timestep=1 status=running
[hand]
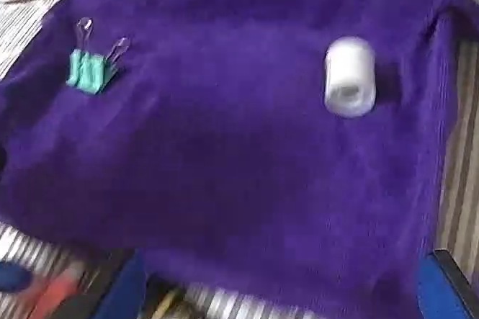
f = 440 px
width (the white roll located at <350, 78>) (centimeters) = 2.9
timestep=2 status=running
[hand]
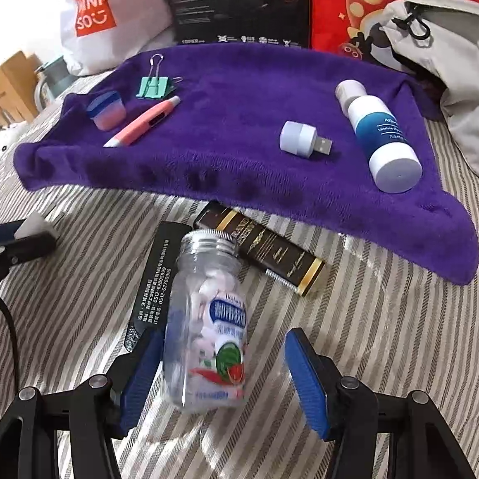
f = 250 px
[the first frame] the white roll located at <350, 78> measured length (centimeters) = 4.8
